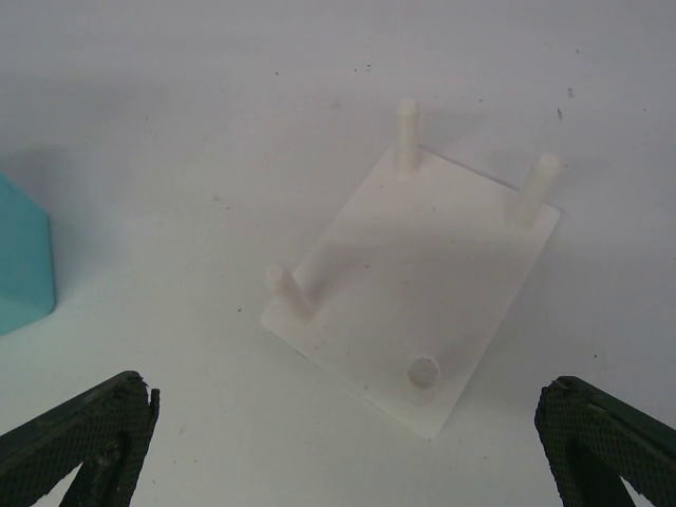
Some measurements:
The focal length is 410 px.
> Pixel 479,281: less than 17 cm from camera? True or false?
false
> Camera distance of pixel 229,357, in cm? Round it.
26
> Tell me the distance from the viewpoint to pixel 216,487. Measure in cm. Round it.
22
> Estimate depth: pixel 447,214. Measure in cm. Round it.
27
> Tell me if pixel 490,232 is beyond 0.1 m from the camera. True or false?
true
